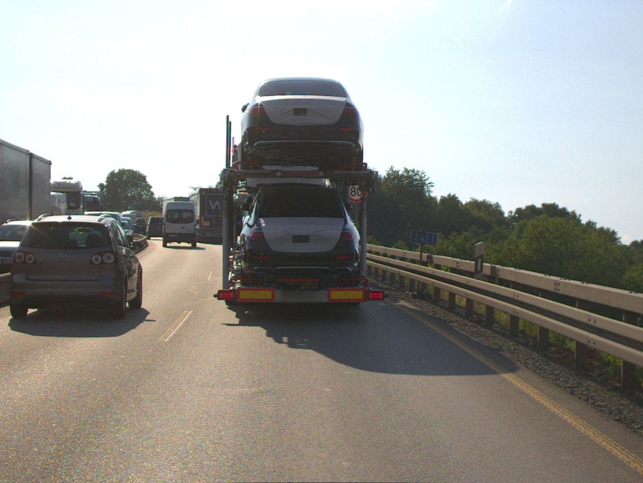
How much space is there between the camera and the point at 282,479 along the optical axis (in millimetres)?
8196

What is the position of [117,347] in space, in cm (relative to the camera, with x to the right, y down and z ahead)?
(-243, 125, 1638)

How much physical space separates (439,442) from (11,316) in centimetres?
1291

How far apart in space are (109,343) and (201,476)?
28.8 ft

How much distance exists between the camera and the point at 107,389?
1230cm

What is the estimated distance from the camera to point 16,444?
9.28 m

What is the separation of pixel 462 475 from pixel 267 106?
41.1ft

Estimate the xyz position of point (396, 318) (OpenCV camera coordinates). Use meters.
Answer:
(1.17, 1.18, 21.43)

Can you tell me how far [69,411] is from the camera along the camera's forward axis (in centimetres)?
1083

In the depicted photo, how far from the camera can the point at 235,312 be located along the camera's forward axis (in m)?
23.1

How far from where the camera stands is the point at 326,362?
15.2m

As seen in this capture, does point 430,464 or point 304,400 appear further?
point 304,400

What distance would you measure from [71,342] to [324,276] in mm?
6087

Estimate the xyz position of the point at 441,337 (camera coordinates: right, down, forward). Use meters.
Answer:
(1.59, 1.26, 18.22)

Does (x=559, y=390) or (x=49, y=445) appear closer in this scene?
(x=49, y=445)

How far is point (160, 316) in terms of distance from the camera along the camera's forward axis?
21.6 m

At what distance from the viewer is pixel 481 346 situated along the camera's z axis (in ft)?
55.5

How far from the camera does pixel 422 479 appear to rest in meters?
8.23

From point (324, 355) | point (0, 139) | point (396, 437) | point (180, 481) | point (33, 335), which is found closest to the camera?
point (180, 481)

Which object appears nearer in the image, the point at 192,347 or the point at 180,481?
the point at 180,481

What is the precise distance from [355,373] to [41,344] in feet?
15.0

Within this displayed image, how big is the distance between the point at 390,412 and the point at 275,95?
10.3 m

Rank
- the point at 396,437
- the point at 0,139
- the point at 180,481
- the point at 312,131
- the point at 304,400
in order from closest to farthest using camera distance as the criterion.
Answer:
the point at 180,481 → the point at 396,437 → the point at 304,400 → the point at 312,131 → the point at 0,139
